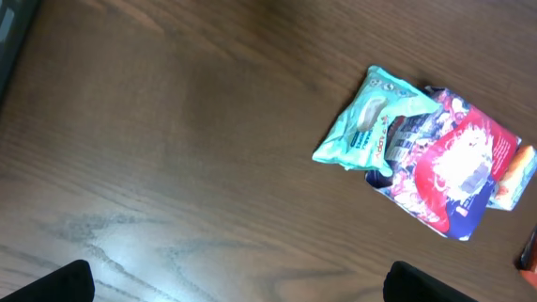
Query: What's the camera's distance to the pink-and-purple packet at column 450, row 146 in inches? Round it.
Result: 12 inches
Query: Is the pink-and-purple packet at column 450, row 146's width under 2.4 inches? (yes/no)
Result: no
